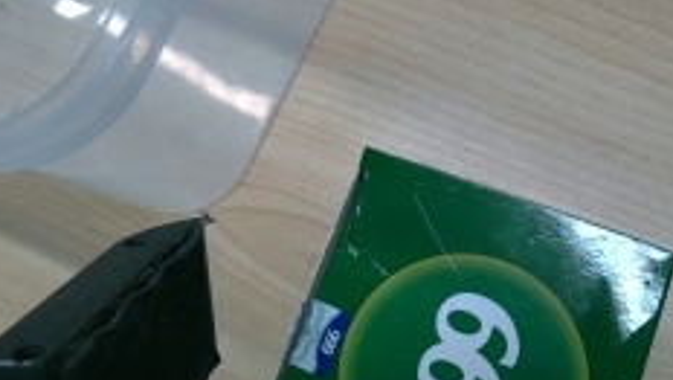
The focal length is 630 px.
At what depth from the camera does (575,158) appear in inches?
8.38

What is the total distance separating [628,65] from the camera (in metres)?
0.216

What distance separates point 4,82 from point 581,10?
219 millimetres

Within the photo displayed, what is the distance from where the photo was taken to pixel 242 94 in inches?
9.44

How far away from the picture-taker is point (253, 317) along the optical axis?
8.73 inches

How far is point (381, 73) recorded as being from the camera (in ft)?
0.762

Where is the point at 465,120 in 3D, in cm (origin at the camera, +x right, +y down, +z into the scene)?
(4.7, -2.5, 22.3)

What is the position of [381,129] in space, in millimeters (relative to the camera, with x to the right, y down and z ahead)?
(17, -22, 227)

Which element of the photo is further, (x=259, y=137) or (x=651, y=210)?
(x=259, y=137)

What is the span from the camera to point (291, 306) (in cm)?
22.0

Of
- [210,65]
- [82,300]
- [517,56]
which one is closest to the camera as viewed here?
[82,300]

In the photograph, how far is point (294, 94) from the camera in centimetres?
23.6

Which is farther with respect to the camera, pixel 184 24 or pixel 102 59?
pixel 184 24

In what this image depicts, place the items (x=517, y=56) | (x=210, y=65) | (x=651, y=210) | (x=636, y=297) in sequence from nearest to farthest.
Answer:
(x=636, y=297) → (x=651, y=210) → (x=517, y=56) → (x=210, y=65)

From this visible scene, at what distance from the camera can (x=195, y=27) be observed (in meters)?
0.250

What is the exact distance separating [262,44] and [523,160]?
106 millimetres

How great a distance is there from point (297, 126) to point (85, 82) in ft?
0.330

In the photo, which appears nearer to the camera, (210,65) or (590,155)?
(590,155)

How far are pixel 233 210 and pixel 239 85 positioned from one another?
0.047 meters

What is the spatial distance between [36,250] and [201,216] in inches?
2.41

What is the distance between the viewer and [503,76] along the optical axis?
22.4 centimetres

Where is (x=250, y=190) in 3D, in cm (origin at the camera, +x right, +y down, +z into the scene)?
(-2.9, 0.0, 23.1)
